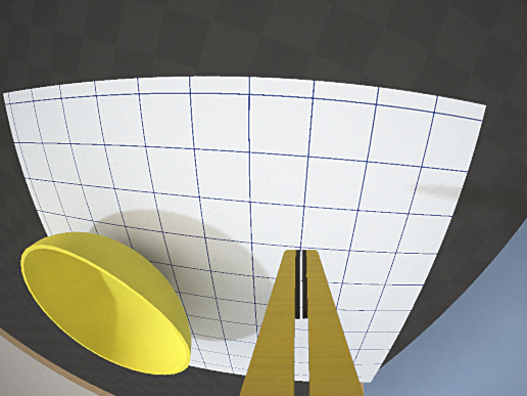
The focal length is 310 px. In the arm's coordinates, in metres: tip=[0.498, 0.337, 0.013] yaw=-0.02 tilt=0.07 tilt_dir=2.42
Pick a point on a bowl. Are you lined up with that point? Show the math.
Bowl: pixel (109, 303)
Where the gripper would land: (306, 176)
Offset right in the picture ≈ -0.180 m
Offset up in the picture ≈ -0.131 m
Picture right, in the arm's axes = (cos(yaw), sin(yaw)) = (cos(-0.02), sin(-0.02)) = (1.000, -0.020)
Picture up, in the arm's axes = (-sin(yaw), cos(yaw)) = (0.020, 1.000)
Move = offset right × picture right + offset up × picture up = -0.180 × (1.000, -0.020) + (-0.131) × (0.020, 1.000) = (-0.183, -0.127) m
Goal = tip + move = (0.498, 0.337) + (-0.183, -0.127) = (0.315, 0.210) m
Distance to move = √((-0.183)² + (-0.127)²) = 0.223 m
Lined up (within 0.02 m)? 0.223 ≥ 0.02, so no
